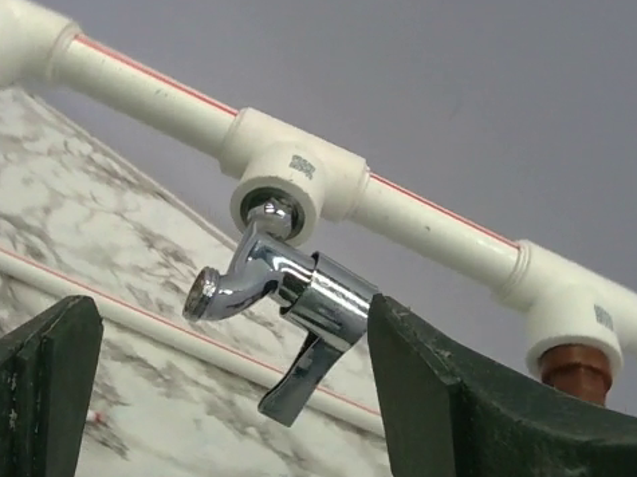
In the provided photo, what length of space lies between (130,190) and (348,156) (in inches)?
23.68

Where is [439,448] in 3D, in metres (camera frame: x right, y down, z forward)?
(0.019, 0.033, 0.094)

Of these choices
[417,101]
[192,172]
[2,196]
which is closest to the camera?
[417,101]

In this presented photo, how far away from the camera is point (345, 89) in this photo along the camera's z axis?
65.5 centimetres

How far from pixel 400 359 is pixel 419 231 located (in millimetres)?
162

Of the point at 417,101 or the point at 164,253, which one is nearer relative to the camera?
the point at 417,101

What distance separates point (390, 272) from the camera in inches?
28.73

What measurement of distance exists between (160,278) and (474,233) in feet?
1.662

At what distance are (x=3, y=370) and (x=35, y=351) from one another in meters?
0.012

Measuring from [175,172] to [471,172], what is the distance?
41.4 cm

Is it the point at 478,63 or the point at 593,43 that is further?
the point at 478,63

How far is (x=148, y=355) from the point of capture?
61.7 cm

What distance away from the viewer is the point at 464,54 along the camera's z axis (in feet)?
1.919

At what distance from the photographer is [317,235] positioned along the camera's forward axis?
75.6 cm

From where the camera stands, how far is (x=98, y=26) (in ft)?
2.550

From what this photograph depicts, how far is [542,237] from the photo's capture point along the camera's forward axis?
630 mm

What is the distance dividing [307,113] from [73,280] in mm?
331

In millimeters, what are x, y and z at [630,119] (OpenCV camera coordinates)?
(278, -106, 550)

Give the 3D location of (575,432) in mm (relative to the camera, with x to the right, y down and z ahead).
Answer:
(27, 21, 66)

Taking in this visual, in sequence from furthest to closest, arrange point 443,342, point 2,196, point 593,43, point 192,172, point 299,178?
point 192,172 → point 2,196 → point 593,43 → point 299,178 → point 443,342

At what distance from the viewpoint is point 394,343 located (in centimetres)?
12.3

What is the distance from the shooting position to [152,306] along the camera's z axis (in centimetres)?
66.9
